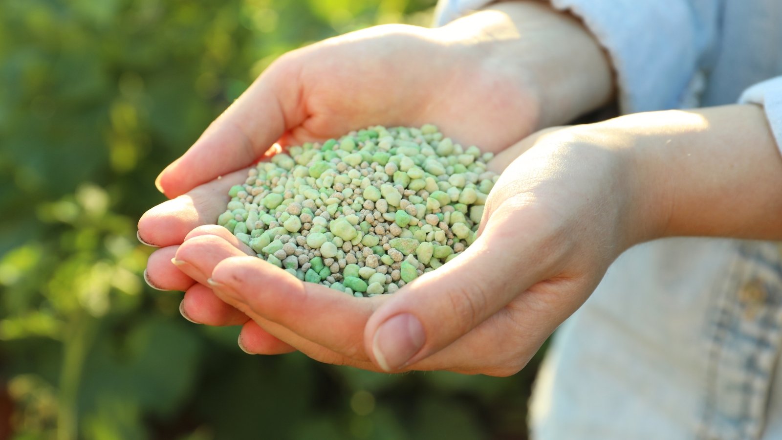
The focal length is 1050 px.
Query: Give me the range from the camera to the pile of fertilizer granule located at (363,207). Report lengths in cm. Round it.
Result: approx. 34 cm
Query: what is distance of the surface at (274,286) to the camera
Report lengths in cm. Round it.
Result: approx. 27 cm
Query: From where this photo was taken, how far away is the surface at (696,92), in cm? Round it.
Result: approx. 39 cm
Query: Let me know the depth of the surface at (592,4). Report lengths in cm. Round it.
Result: approx. 37 cm
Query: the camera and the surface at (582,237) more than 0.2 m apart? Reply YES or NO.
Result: YES
